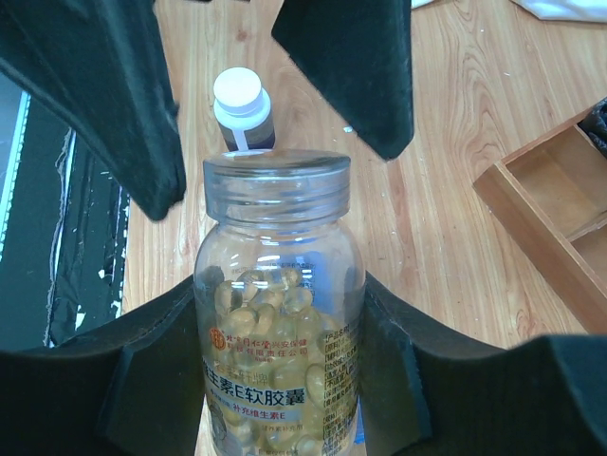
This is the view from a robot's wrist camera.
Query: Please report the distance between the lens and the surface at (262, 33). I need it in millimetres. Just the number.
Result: 429
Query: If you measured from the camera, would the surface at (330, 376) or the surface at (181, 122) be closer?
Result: surface at (330, 376)
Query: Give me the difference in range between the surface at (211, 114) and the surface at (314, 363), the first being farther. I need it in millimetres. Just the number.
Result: 300
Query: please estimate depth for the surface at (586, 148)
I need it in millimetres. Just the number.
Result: 329
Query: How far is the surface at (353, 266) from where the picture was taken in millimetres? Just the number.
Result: 99
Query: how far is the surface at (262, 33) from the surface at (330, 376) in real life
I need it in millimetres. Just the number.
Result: 426
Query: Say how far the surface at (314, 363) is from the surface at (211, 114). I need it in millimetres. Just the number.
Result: 351
